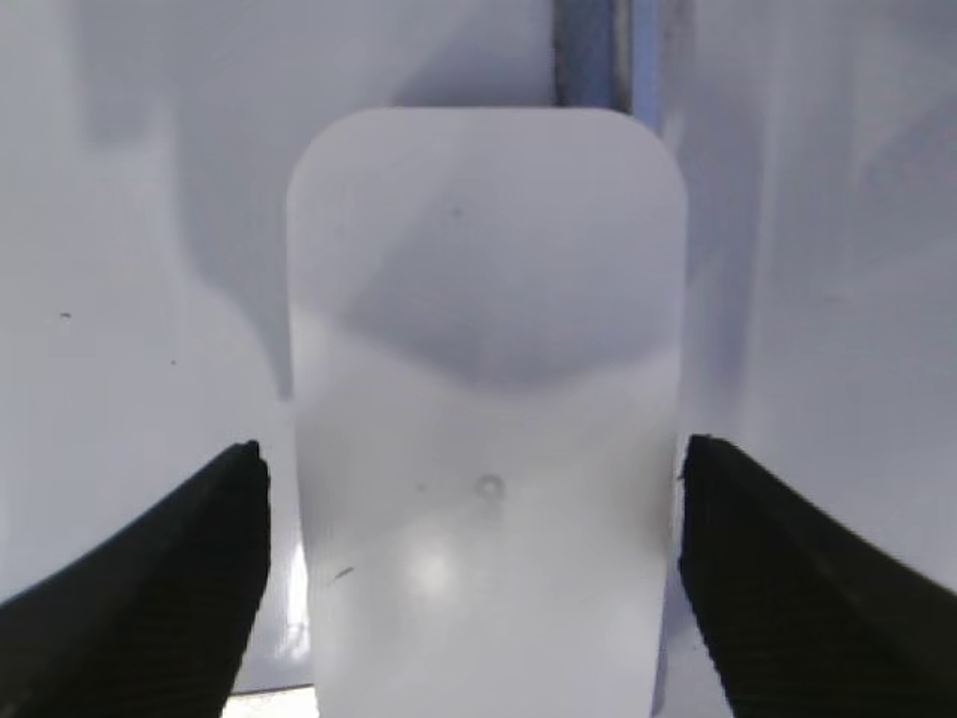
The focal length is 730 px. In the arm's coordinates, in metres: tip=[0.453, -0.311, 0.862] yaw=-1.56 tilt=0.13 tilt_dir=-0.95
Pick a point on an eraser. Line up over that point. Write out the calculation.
Eraser: pixel (485, 388)
Spot straight below the gripper: (474, 485)
Offset right in the image ≈ 0.002 m
Offset up in the image ≈ 0.016 m
Image right, in the arm's axes = (cos(yaw), sin(yaw)) = (cos(-1.56), sin(-1.56)) = (0.011, -1.000)
Image up, in the arm's axes = (-sin(yaw), cos(yaw)) = (1.000, 0.011)
Move = offset right × image right + offset up × image up = 0.002 × (0.011, -1.000) + 0.016 × (1.000, 0.011) = (0.016, -0.002) m
Target = tip + move = (0.453, -0.311) + (0.016, -0.002) = (0.469, -0.313) m
Length of the move = √(0.016² + (-0.002)²) = 0.016 m
Already lined up (within 0.02 m)? 0.016 < 0.02, so yes
